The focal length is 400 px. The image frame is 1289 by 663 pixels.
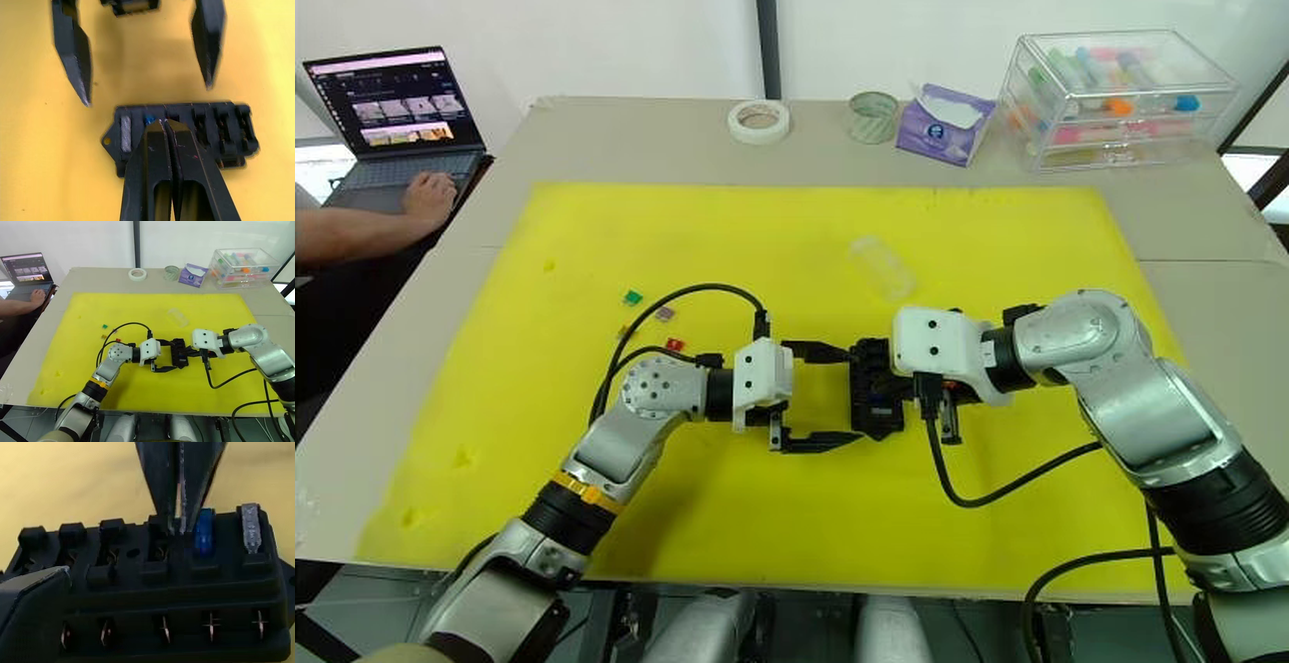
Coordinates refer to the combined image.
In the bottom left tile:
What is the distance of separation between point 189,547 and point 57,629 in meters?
0.048

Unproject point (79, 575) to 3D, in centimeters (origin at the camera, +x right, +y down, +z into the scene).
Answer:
(-2.2, 0.7, 12.8)

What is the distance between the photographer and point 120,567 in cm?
12.5

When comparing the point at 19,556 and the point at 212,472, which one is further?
the point at 19,556

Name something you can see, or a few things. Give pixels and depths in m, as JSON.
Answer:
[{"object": "blue fuse", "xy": [202, 533], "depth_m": 0.116}, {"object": "grey fuse", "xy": [250, 525], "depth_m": 0.115}]

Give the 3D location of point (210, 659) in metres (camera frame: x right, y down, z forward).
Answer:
(0.019, 0.033, 0.121)

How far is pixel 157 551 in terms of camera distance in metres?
0.129

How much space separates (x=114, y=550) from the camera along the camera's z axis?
0.437 feet

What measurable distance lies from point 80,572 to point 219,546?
0.046 meters

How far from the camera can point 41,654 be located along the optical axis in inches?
3.22

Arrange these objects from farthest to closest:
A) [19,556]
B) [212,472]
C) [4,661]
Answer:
[19,556]
[212,472]
[4,661]

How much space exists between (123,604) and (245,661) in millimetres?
41

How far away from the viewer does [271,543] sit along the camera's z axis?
0.373 feet

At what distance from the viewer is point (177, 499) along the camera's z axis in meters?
0.115

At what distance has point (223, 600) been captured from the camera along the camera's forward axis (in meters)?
0.113

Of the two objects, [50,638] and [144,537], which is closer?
[50,638]

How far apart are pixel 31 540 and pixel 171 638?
0.062 m

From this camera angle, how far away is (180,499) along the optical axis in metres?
0.114
